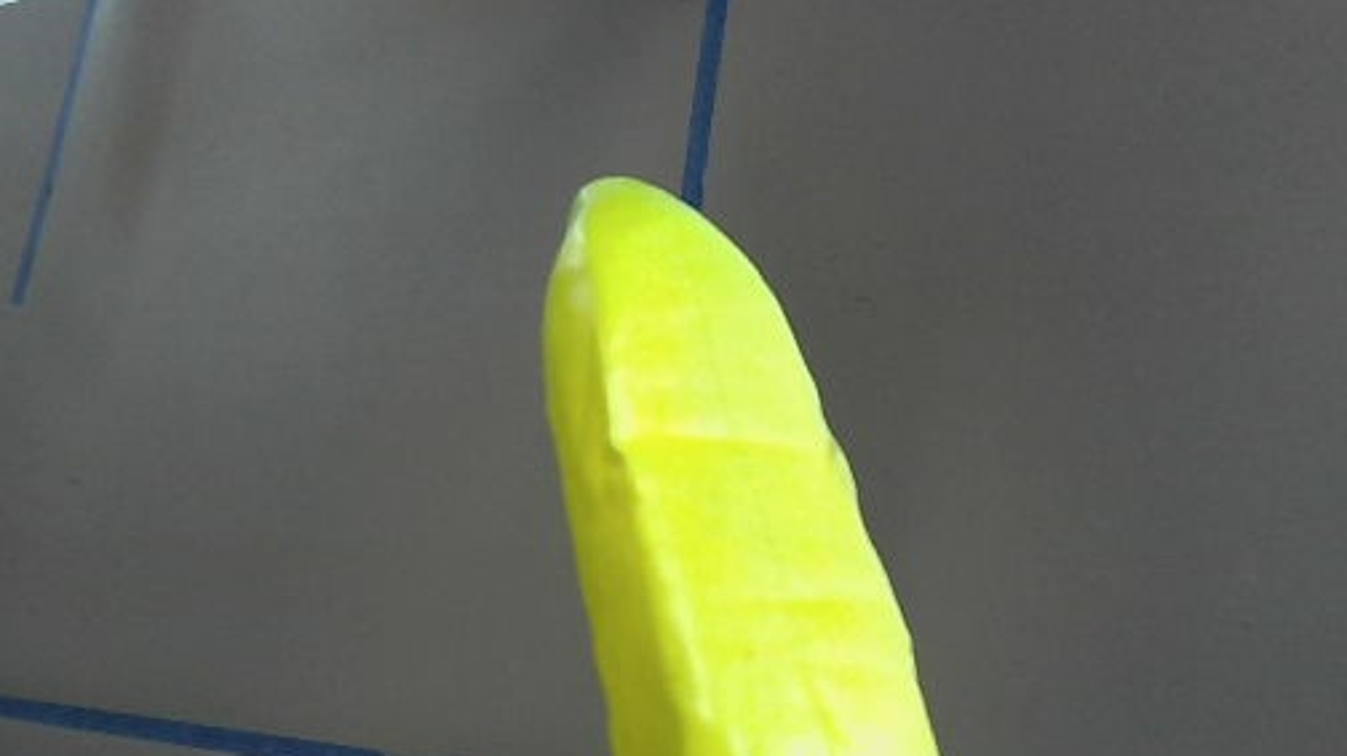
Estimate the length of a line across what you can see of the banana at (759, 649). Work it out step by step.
Real size ≈ 3.6 cm
Endpoints: (602, 677), (902, 624)
Size in the image = √((902 - 602)² + (677 - 624)²) = 305 px
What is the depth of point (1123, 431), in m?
0.398
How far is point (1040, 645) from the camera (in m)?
0.392
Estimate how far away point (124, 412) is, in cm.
59.9
